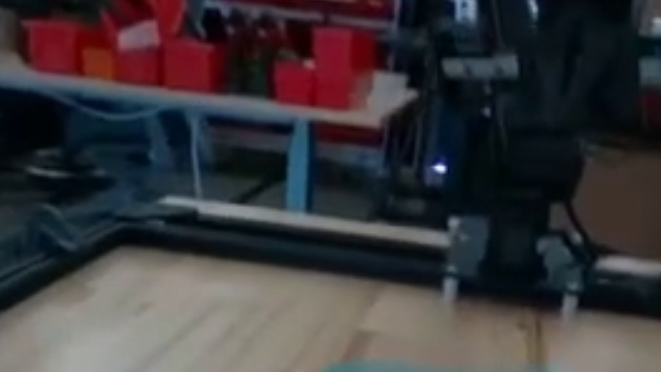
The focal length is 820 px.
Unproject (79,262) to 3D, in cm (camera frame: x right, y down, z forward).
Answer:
(-20.9, 6.7, 73.3)

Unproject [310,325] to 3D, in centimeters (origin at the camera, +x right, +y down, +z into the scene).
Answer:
(-1.4, 11.0, 64.3)

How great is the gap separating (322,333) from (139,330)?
13.2cm

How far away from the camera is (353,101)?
2.315 metres

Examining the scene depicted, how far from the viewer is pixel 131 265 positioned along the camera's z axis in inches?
29.58

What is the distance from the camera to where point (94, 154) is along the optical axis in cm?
374.5

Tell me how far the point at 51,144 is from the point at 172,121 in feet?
2.367

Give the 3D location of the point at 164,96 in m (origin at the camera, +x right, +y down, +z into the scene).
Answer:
(-0.422, -0.227, 2.293)

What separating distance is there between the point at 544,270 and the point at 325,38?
1636 mm

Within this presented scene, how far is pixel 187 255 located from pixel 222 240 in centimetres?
3.5

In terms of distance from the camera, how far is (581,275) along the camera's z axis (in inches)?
28.50

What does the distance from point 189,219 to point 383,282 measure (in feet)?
0.709

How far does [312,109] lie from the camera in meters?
2.265

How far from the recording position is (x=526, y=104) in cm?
49.2

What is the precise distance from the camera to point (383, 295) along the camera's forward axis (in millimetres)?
716

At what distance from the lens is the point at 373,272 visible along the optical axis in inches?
29.70

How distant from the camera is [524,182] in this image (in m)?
0.693
